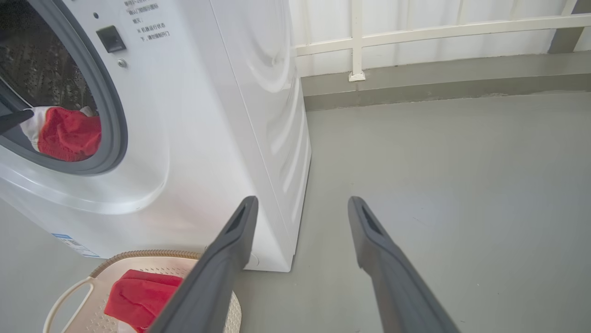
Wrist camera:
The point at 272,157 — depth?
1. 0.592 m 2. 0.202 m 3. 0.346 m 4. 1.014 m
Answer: 3
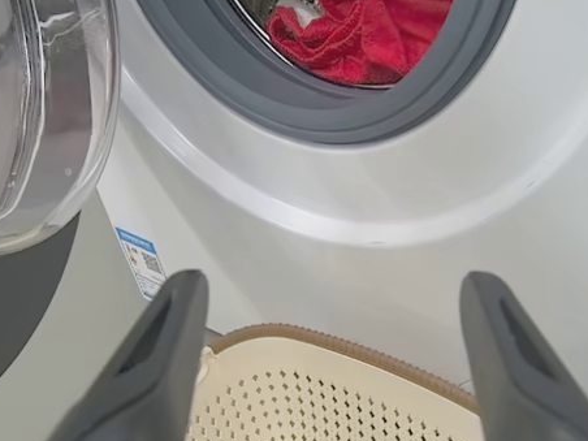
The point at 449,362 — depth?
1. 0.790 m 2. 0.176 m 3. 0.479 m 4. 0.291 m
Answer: 3
